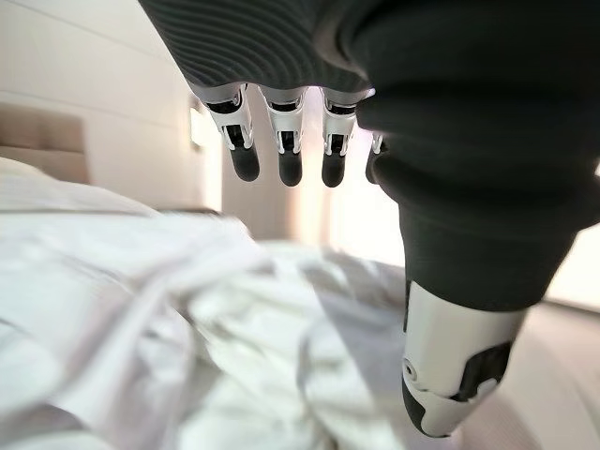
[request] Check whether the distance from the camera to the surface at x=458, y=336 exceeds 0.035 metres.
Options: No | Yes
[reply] Yes
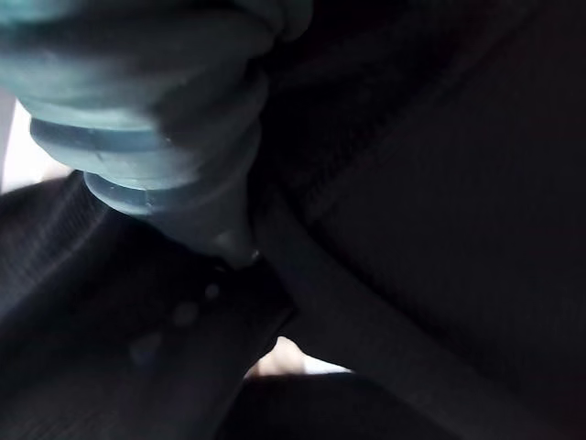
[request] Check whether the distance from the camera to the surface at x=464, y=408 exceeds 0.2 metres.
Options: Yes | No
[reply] No
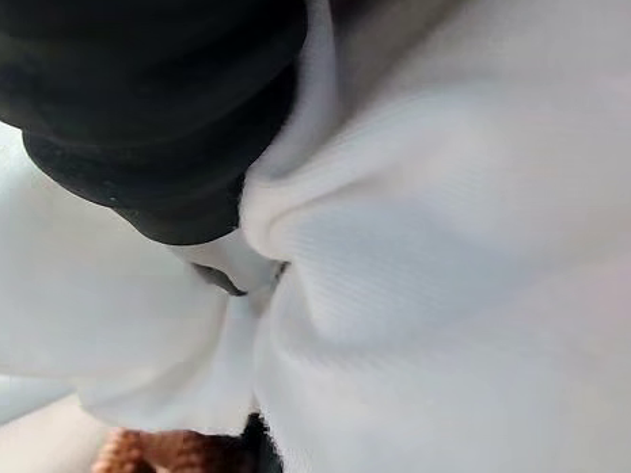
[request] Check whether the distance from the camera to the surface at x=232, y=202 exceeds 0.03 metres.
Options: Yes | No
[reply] Yes
